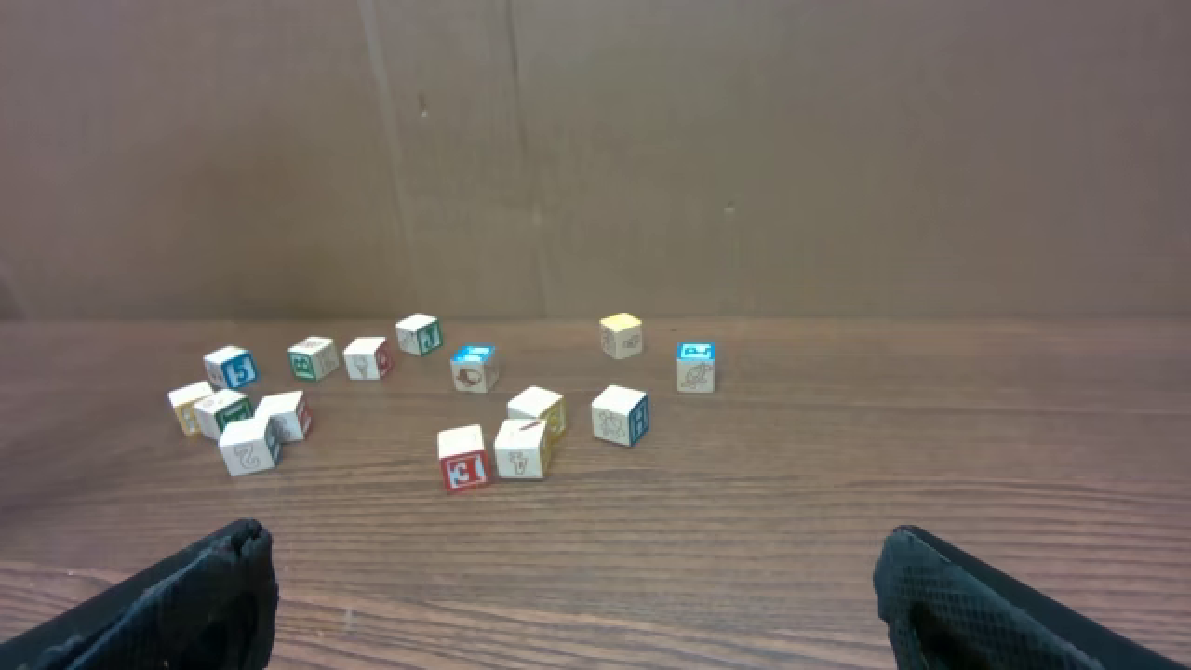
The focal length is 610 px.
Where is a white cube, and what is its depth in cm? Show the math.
Pixel: (622, 402)
Edges: (592, 415), (648, 415)
Apparent size = 648 - 592 = 56 px
True size ≈ 4.1 cm
Distance = focal length × true size / apparent size = 610 × 4.1 / 56 = 44.7 cm
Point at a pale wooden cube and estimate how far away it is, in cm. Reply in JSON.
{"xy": [622, 332], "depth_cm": 54.0}
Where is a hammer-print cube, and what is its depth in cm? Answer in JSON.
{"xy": [229, 363], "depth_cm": 53.9}
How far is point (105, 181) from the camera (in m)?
0.68
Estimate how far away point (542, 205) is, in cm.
59.4
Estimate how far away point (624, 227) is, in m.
0.59
